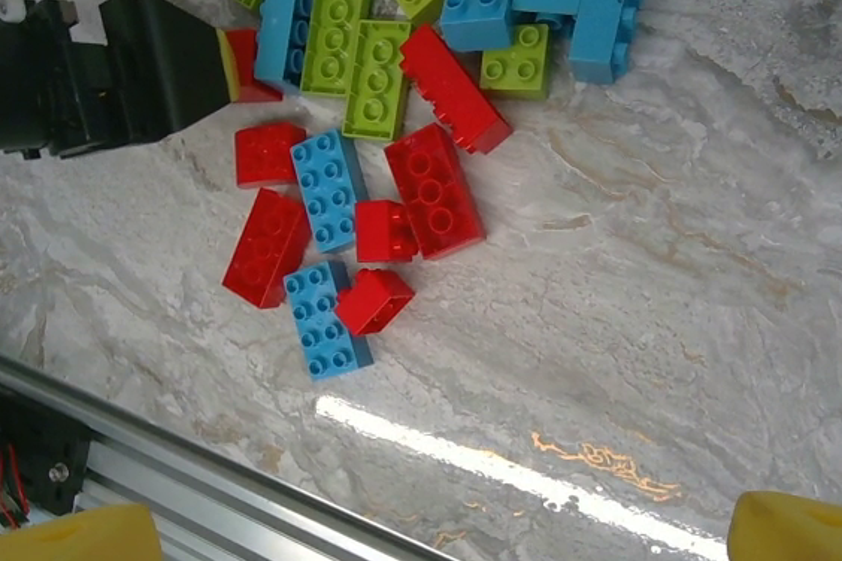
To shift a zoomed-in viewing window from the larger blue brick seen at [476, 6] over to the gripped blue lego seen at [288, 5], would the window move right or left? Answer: left
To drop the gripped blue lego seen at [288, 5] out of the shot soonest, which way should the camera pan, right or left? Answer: right
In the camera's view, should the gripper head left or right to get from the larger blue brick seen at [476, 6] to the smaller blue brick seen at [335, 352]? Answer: left
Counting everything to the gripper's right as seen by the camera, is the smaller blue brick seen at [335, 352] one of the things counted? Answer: no
